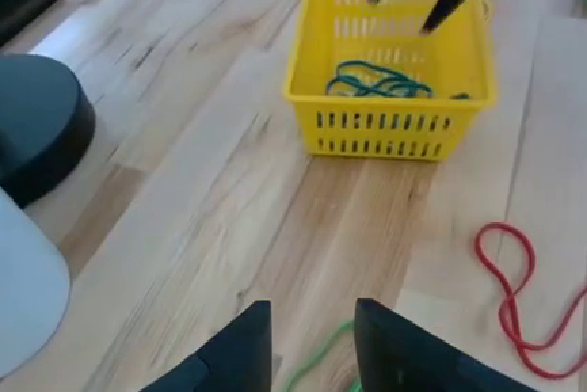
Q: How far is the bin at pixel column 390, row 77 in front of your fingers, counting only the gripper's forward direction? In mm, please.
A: 248 millimeters
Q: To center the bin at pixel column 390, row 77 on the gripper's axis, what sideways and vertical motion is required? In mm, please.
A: right by 73 millimeters and up by 60 millimeters
